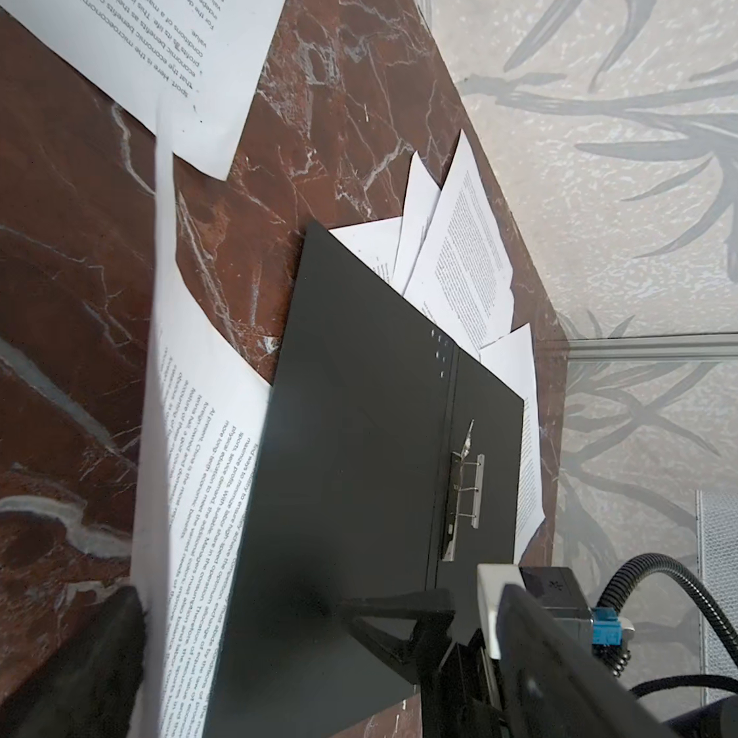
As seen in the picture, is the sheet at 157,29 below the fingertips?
no
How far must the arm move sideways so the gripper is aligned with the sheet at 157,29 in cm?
left: 7.5 cm
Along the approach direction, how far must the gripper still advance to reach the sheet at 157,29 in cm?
19.6 cm
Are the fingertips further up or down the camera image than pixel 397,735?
up
